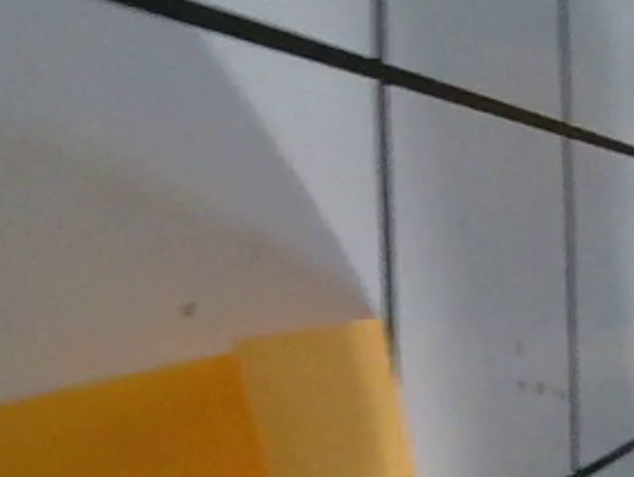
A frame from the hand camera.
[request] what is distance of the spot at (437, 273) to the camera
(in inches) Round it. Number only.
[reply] 8
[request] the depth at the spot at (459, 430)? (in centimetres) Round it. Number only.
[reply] 19
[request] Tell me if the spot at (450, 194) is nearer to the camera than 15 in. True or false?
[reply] True
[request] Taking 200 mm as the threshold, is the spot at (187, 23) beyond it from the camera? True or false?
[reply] False
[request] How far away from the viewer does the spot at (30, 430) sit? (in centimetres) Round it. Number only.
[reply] 11
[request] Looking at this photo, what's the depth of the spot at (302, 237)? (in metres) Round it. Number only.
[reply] 0.15
